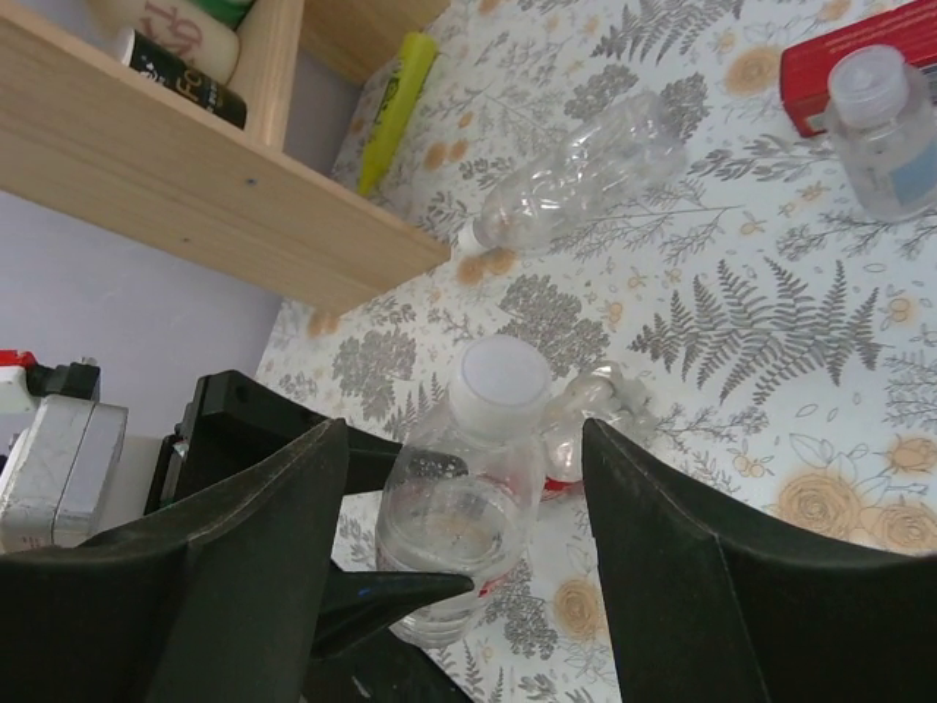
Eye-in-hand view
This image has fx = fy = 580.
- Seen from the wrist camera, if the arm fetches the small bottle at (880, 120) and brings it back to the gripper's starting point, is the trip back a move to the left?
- yes
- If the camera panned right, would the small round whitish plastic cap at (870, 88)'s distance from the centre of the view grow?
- no
